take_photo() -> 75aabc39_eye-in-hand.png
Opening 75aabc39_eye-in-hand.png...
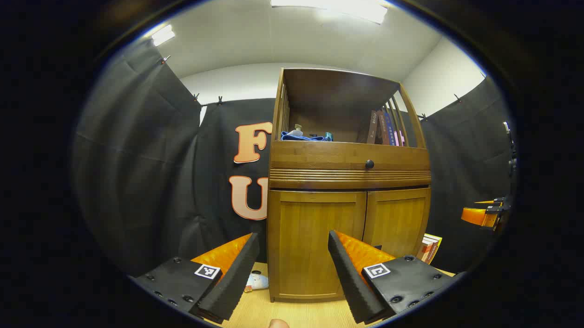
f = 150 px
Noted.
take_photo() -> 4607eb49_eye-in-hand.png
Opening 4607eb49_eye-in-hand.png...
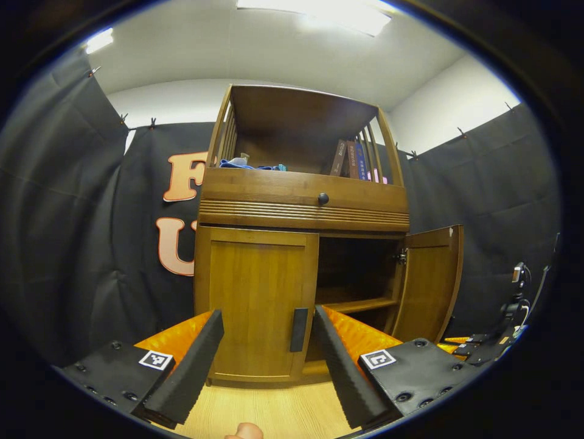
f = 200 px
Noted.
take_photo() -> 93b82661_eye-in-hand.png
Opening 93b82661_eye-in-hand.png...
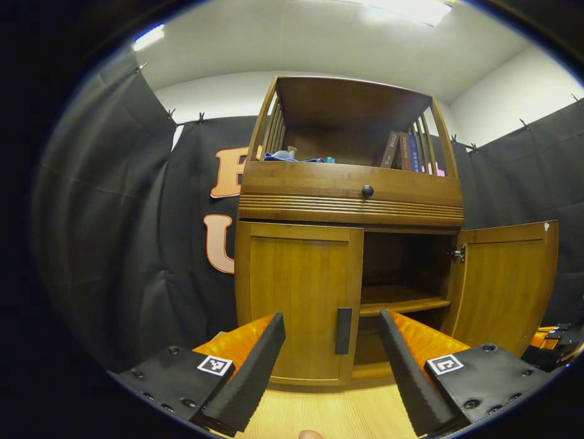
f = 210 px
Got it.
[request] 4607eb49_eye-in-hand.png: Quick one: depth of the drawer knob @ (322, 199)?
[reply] 17.4 inches.
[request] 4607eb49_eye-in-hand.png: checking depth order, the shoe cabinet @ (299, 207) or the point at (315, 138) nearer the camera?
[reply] The shoe cabinet @ (299, 207).
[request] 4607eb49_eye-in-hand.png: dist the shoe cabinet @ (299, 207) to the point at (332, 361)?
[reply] 15.0 inches.
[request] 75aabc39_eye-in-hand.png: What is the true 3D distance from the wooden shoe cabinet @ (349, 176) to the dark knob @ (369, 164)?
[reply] 2.7 inches.
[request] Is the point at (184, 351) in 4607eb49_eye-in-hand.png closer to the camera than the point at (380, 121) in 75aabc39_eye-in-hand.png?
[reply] Yes.
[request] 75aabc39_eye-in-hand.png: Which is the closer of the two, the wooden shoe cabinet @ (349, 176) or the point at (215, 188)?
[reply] The wooden shoe cabinet @ (349, 176).
